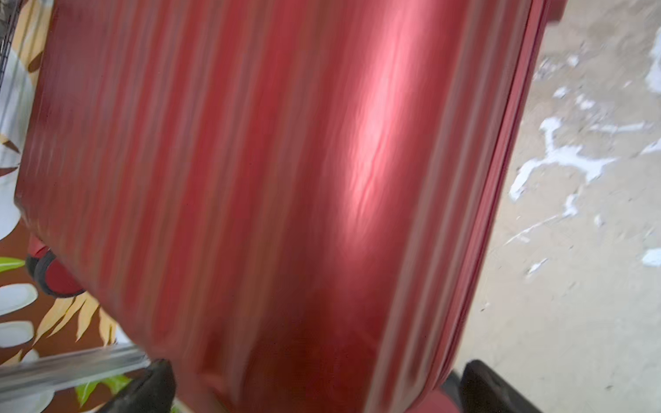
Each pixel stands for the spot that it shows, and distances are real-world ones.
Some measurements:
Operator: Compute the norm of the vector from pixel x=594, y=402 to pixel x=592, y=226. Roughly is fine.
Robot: Roughly 12 cm
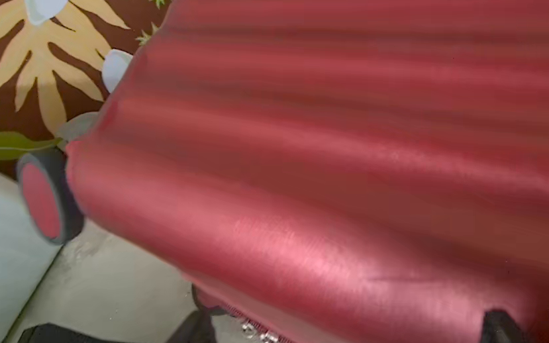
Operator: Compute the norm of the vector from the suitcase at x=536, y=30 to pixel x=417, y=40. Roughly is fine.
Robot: Roughly 4 cm
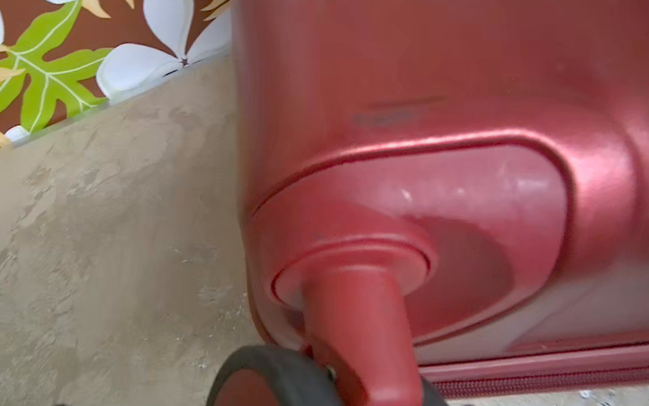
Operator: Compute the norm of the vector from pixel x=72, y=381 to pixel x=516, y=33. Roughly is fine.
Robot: Roughly 35 cm
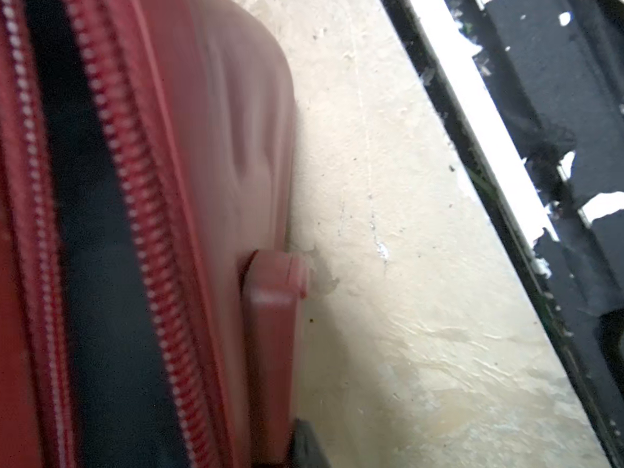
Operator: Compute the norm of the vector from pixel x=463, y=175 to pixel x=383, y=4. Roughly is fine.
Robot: Roughly 7 cm
